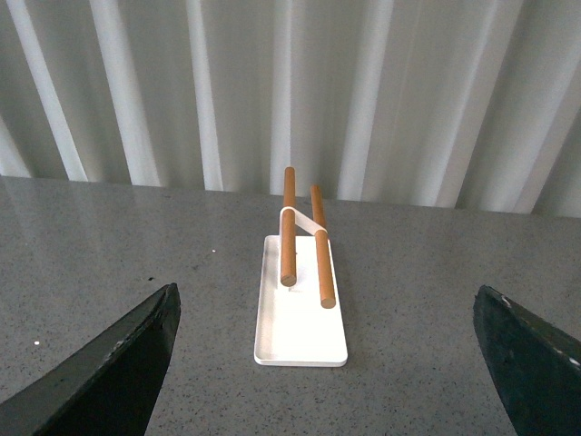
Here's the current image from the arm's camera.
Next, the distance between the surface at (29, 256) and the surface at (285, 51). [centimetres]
roughly 51.3 centimetres
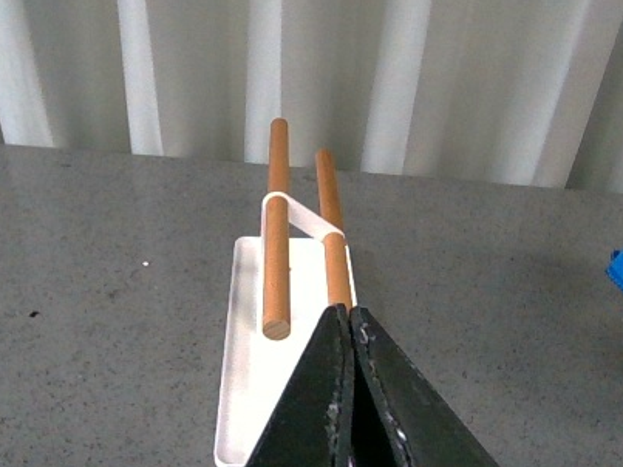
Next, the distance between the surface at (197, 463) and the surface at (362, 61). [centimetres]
roughly 45.0 centimetres
